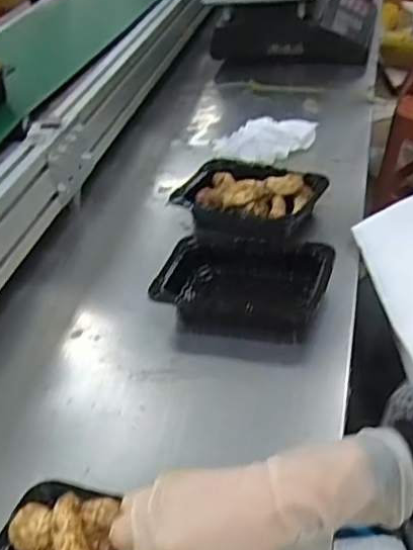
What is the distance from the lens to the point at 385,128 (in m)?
2.763

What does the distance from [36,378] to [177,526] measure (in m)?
0.513

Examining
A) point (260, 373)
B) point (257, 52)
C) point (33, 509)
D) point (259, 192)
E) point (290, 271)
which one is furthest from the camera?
point (257, 52)

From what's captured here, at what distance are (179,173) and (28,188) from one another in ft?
0.869

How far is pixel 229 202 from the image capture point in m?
0.824

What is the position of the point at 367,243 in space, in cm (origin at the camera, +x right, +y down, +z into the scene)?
(19.5, -3.7, 72.1)

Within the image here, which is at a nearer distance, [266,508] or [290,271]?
[266,508]

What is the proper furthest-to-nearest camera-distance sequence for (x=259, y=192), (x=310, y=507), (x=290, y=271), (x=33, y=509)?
(x=259, y=192), (x=290, y=271), (x=33, y=509), (x=310, y=507)

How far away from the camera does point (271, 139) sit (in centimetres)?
100.5

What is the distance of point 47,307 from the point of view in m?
0.819

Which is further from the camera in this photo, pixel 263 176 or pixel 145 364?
pixel 263 176

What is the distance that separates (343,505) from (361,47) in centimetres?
125.8

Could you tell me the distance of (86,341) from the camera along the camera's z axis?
676 mm

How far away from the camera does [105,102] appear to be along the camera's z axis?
4.075 ft

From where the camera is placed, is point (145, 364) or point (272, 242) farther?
point (272, 242)

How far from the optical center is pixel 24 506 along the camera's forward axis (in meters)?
0.433

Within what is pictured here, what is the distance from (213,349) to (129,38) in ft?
2.982

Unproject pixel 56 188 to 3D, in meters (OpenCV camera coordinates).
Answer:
(-0.203, -0.114, 0.856)

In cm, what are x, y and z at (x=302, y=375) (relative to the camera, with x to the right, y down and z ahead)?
(9.7, 10.2, 59.3)

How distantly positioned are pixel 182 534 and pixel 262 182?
571mm

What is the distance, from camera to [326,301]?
65.4cm

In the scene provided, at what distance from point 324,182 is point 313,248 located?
192mm

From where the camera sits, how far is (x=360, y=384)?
787 mm
